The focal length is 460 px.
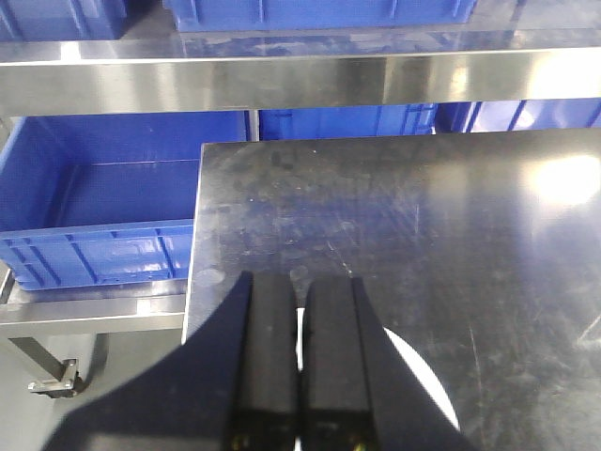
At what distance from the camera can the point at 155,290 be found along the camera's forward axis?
849 millimetres

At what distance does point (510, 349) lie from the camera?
1.161 feet

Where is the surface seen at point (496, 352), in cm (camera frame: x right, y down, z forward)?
(15.6, 11.3, 35.3)

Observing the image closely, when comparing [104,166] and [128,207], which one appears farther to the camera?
[104,166]

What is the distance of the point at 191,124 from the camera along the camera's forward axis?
1001mm

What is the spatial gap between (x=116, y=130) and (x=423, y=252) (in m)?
0.783

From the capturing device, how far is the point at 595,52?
457 mm

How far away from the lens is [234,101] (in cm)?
45.7

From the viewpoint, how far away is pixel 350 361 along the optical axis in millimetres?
85

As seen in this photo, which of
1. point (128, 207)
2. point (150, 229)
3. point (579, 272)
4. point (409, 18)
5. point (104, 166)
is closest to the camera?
point (579, 272)

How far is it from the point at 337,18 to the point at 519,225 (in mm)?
271

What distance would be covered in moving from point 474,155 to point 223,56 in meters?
0.279

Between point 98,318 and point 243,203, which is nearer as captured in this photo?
point 243,203

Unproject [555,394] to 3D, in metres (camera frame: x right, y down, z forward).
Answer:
(0.189, 0.136, 0.332)

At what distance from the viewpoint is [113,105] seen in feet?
1.483

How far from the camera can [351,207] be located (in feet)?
1.491

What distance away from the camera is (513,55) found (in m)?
0.450

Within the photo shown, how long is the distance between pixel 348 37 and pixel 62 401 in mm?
1120

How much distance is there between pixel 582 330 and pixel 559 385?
56mm

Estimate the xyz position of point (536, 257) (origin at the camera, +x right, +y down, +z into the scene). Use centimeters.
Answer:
(21.6, 4.8, 40.9)

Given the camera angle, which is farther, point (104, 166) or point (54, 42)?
point (104, 166)

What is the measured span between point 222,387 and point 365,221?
1.251 feet

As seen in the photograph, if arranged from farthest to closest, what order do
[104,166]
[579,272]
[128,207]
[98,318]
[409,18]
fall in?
[104,166], [128,207], [98,318], [409,18], [579,272]
